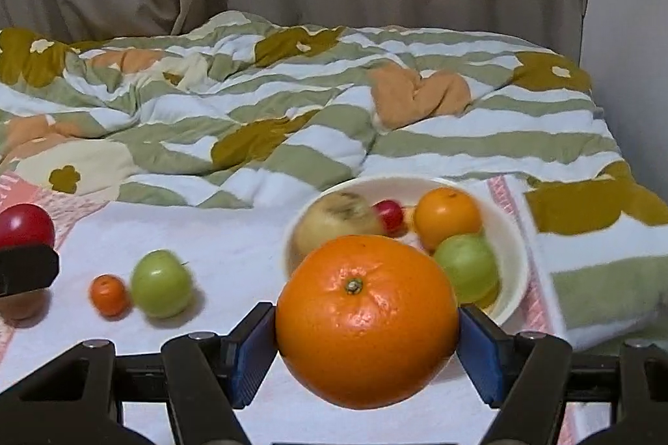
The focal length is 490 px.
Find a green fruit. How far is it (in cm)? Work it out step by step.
Pixel: (466, 259)
Edge pixels: (453, 236), (486, 296)
Apparent span = √((486 − 453)² + (296 − 236)²) = 68 px
True span ≈ 5.3 cm
Distance = focal length × true span / apparent span = 490 × 5.3 / 68 = 38.2 cm
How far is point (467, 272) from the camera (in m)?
0.351
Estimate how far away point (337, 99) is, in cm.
92.8
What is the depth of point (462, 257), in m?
0.354
